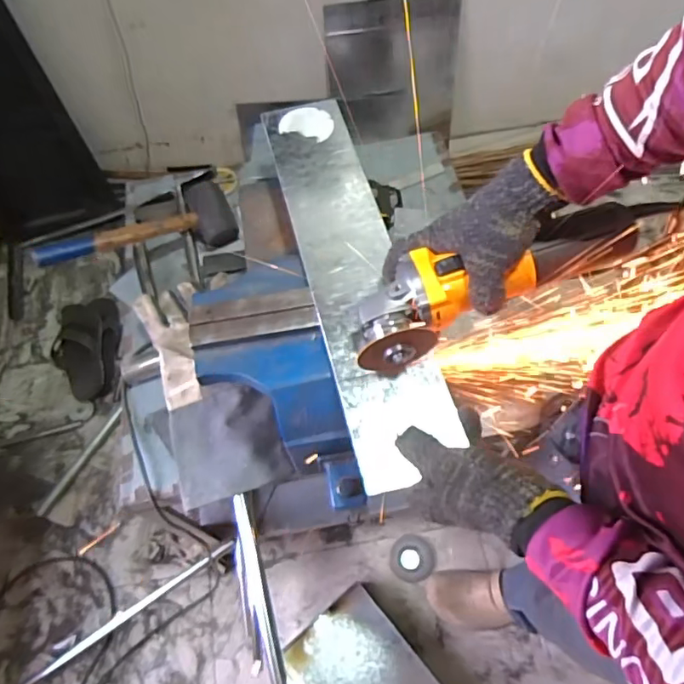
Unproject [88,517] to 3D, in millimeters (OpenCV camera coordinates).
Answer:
(-576, 398, 1226)

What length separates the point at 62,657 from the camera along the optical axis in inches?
41.33

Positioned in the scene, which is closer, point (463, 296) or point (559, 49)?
point (463, 296)

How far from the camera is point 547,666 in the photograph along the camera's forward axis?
1.071m

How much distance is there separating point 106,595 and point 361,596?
54.6cm

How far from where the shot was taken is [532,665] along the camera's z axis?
1073 millimetres

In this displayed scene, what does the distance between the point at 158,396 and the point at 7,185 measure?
0.984 metres

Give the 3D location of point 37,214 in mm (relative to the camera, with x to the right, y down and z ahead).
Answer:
(-848, -354, 1504)

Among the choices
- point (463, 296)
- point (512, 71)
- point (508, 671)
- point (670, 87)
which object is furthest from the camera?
point (512, 71)

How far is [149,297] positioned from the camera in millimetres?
791

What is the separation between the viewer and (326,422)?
1.866 ft

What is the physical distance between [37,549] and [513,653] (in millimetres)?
1038

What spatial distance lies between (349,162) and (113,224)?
120.0cm

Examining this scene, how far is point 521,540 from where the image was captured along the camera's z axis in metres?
0.406

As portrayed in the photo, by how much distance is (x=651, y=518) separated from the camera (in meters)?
0.370

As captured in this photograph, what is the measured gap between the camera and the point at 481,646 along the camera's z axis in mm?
1090

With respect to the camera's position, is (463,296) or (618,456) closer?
(618,456)

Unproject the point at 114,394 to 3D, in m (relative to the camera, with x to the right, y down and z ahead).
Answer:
(-0.575, 0.132, 1.366)

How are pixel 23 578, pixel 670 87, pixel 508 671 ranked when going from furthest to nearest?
pixel 23 578 > pixel 508 671 > pixel 670 87

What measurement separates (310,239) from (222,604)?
891 mm

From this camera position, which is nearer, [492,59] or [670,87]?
[670,87]

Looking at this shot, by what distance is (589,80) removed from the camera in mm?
1673

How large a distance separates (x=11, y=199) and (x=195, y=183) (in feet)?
2.709
